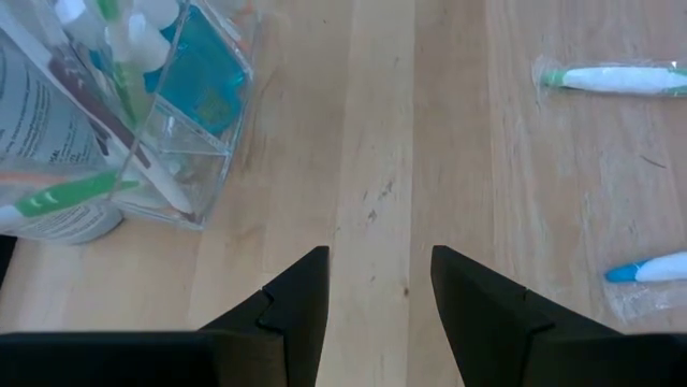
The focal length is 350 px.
ok so the point at (x=597, y=123) and the point at (x=154, y=61), which one is further away from the camera in this shot Answer: The point at (x=597, y=123) is further.
Need depth of the point at (x=415, y=202) from the camera. Report lengths in meters. Answer: Close to 0.212m.
Q: distance between the point at (x=108, y=186) and the point at (x=616, y=116) in meters? Answer: Just about 0.287m.
How far does the point at (x=353, y=161) lie from the point of view of this shot in meters? Answer: That's 0.228m.
What depth would a depth sensor at the camera report for the point at (x=616, y=116) in meters? Answer: About 0.201m from the camera.
Report the depth value at the point at (x=108, y=186). Report lengths in meters. Answer: Looks like 0.183m.
